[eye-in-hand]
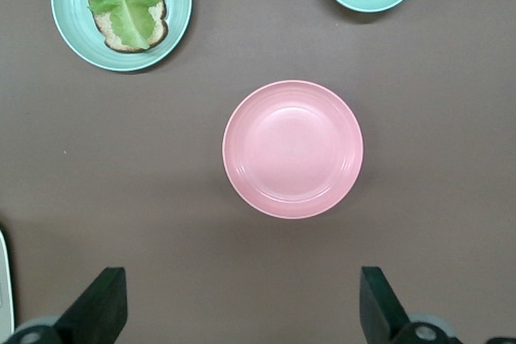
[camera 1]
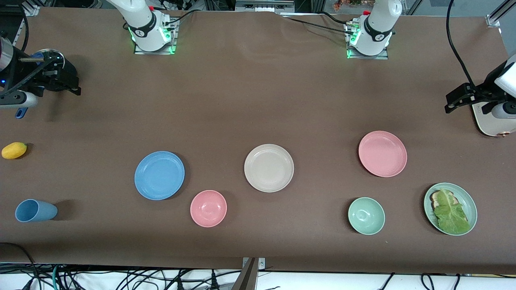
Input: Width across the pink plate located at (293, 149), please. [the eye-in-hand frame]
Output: Somewhere near 7.8 inches.
